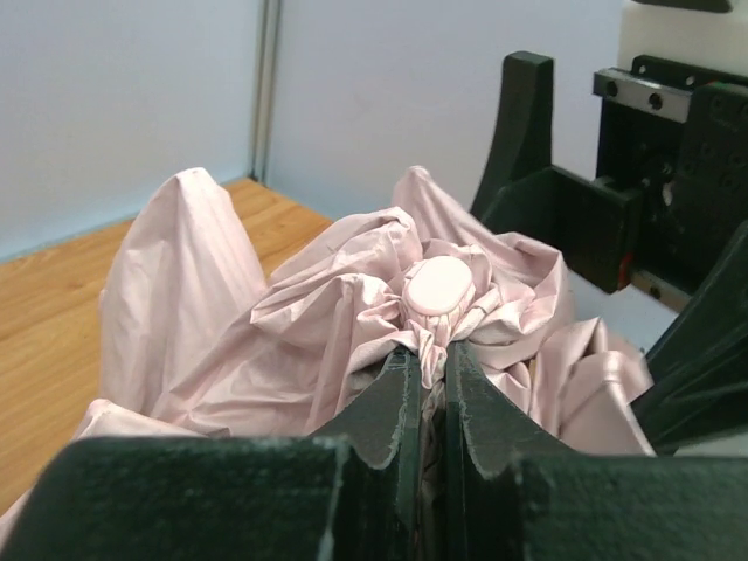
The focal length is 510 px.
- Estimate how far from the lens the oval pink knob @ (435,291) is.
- 13.5 centimetres.
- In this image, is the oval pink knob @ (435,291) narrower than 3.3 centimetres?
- Yes.
